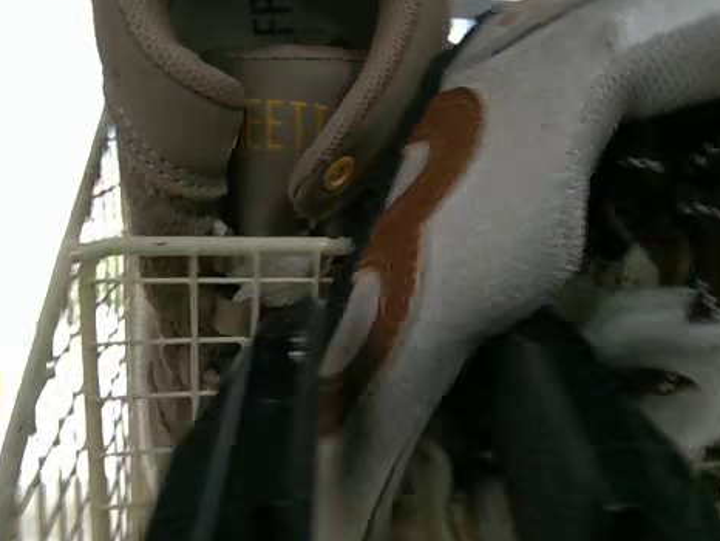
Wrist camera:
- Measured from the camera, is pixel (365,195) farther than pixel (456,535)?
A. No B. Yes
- B
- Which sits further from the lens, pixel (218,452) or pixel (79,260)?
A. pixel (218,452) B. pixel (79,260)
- B
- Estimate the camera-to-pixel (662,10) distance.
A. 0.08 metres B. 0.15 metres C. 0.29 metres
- A
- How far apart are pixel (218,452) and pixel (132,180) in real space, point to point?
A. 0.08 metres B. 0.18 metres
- A
